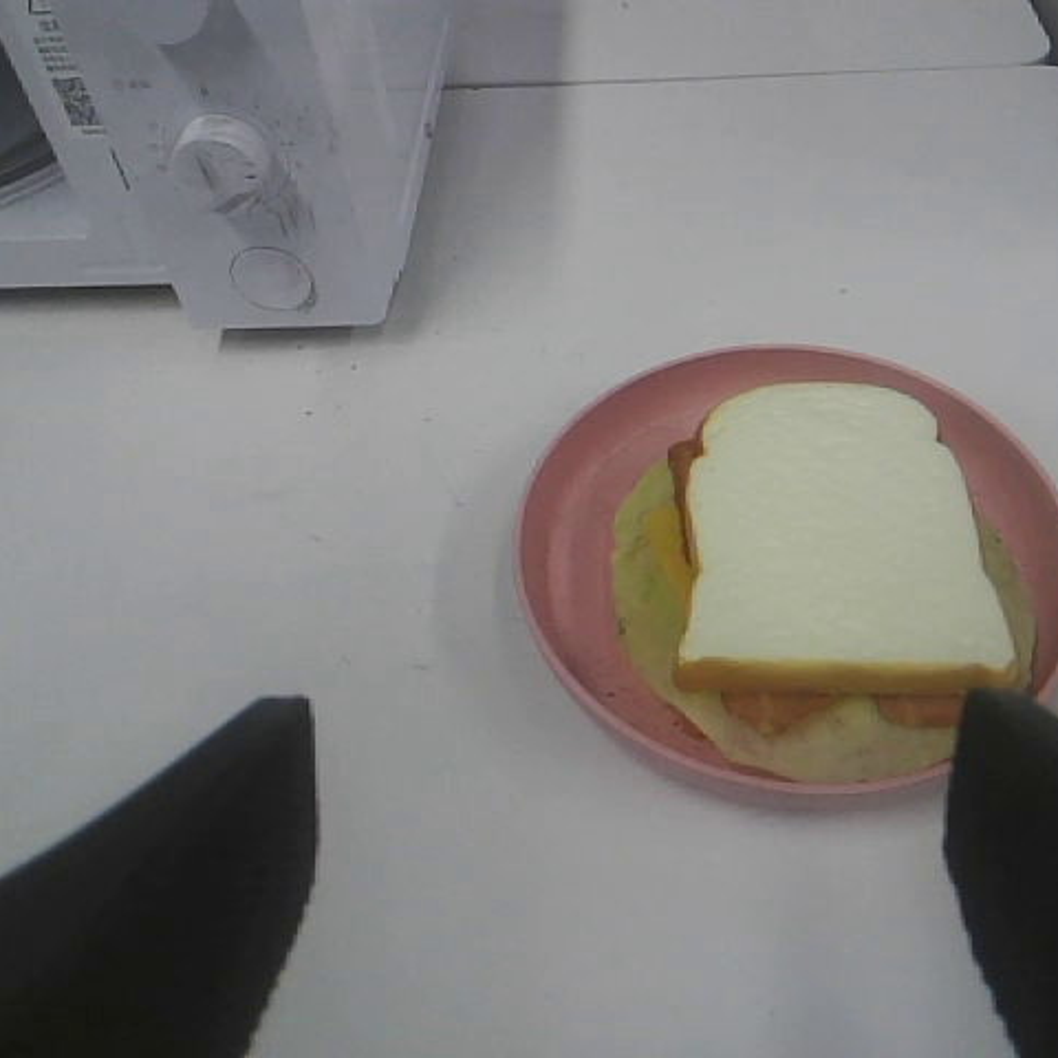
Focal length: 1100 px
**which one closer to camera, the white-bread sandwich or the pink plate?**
white-bread sandwich

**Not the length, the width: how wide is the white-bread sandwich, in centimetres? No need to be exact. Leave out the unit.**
10

